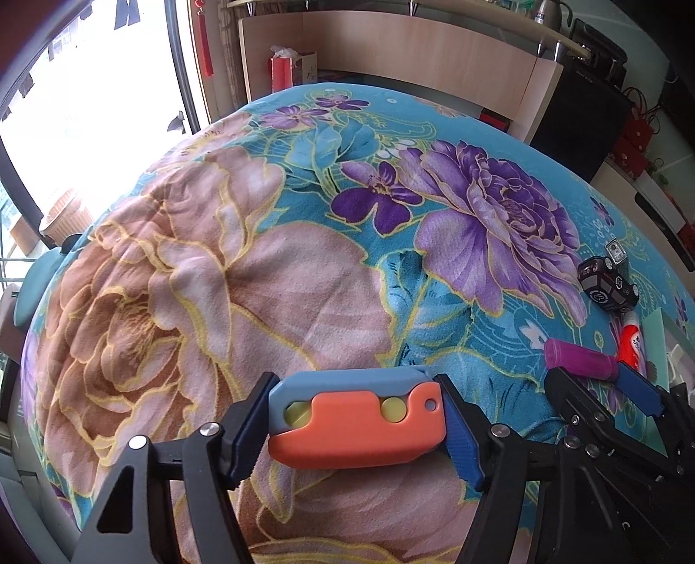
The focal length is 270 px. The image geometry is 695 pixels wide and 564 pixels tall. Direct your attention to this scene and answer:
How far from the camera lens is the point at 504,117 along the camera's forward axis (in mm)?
918

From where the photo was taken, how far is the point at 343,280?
0.140 metres

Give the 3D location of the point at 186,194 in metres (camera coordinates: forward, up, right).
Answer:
(0.156, 0.082, -0.122)

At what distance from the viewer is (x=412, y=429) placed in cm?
9.0

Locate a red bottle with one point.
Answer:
(630, 342)

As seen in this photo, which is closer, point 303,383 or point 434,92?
point 303,383

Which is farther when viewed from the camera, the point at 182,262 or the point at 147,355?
the point at 182,262

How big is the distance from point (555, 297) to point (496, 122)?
1335 mm

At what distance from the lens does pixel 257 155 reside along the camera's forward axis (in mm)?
184

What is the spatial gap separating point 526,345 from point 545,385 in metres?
0.027

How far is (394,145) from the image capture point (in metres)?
0.212

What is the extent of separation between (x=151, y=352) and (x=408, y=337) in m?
0.137

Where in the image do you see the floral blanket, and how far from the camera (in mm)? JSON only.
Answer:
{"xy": [216, 282], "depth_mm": 130}

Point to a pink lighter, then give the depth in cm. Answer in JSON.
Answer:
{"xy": [579, 358], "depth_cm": 11.7}

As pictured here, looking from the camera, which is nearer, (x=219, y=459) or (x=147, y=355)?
(x=219, y=459)

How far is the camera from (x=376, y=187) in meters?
0.177

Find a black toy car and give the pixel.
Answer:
(608, 283)

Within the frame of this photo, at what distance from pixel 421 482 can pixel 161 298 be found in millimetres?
163

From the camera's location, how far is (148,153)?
1044 millimetres

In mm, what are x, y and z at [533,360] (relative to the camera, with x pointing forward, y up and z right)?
(125, -31, 104)

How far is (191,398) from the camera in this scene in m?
0.107
